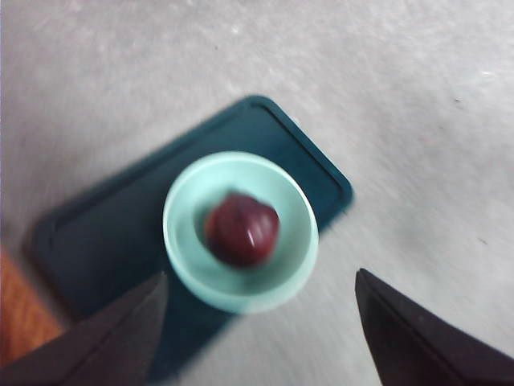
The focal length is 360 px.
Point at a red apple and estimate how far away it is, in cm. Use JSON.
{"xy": [242, 227], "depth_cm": 28.2}
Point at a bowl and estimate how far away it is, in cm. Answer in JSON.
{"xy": [233, 289], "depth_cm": 30.0}
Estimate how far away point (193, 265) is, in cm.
30.3
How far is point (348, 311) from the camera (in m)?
0.339
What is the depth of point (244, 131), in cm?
39.0
